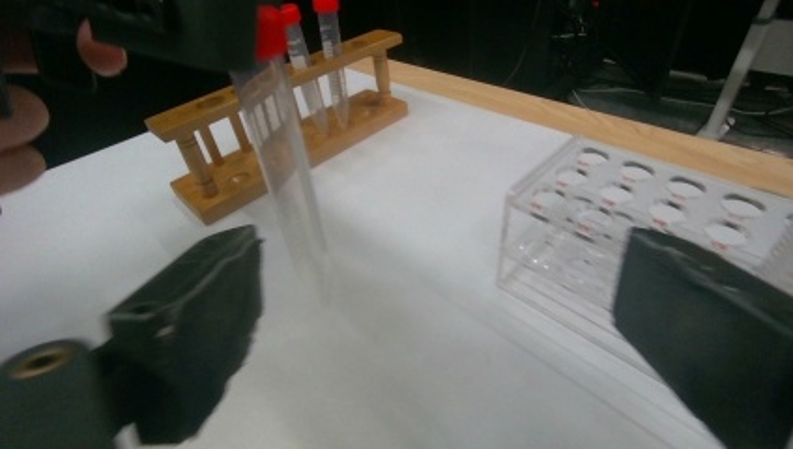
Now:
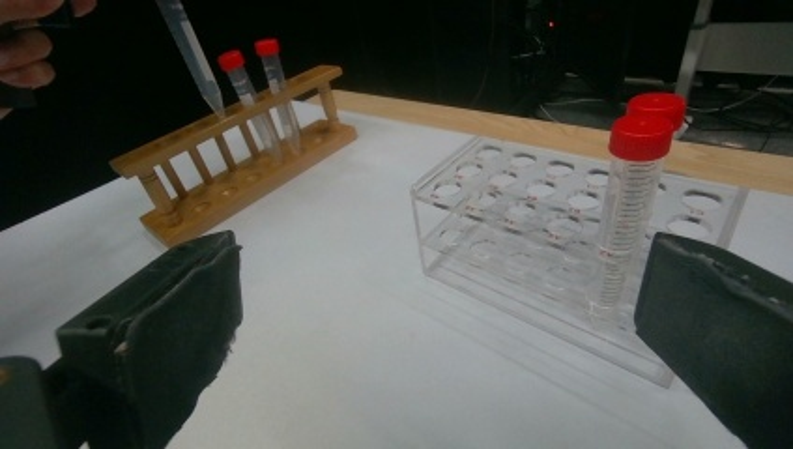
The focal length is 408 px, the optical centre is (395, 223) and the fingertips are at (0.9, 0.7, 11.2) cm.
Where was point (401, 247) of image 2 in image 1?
[467, 250]
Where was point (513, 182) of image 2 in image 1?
[628, 198]
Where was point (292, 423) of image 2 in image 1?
out of view
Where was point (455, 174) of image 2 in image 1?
[556, 181]
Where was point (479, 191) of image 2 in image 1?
[587, 205]
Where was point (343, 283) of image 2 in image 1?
[402, 285]
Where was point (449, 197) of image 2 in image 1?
[553, 209]
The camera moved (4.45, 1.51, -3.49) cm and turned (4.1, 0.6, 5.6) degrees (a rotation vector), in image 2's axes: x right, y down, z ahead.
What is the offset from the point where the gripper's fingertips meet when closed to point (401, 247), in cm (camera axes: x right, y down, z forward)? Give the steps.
Match in image 1: (467, 250)
Lens distortion: small
With the camera's turn undone = (467, 250) rotated by (-4.1, -0.6, -5.6) degrees = (467, 272)
Disparity in x = 467 - 401 = 66 px
Pixels from centre = 467 - 395 = 72 px
Depth = (focal length * move right - pixels from centre * move ahead) / disparity = (408 * 4.45 - 72 * (-3.49)) / 66 = (1815.6 - (-251.28)) / 66 = 2066.88 / 66 = 31.3 cm
Right of the camera = (x - centre x) * depth / focal length = (401 - 395) * 31.3 / 408 = 0.5 cm
Down from the camera = (y - centre y) * depth / focal length = (247 - 223) * 31.3 / 408 = 1.8 cm
From the fingertips = (right, down, depth) - fingertips = (0.5, 1.8, 31.3) - (0.9, 0.7, 11.2) = (-0.4, 1.1, 20.1) cm
If I closed now, would that point be between the fingertips? no
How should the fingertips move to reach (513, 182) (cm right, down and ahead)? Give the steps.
Match in image 1: (628, 198)
Lens distortion: small
With the camera's turn undone = (628, 198) rotated by (-4.1, -0.6, -5.6) degrees = (619, 205)
Disparity in x = 619 - 513 = 106 px
Pixels from centre = 619 - 395 = 224 px
Depth = (focal length * move right - pixels from centre * move ahead) / disparity = (408 * 4.45 - 224 * (-3.49)) / 106 = (1815.6 - (-781.76)) / 106 = 2597.36 / 106 = 24.5 cm
Right of the camera = (x - centre x) * depth / focal length = (513 - 395) * 24.5 / 408 = 7.1 cm
Down from the camera = (y - centre y) * depth / focal length = (182 - 223) * 24.5 / 408 = -2.5 cm
From the fingertips = (right, down, depth) - fingertips = (7.1, -2.5, 24.5) - (0.9, 0.7, 11.2) = (6.2, -3.2, 13.3) cm
If I closed now, would that point be between the fingertips? no
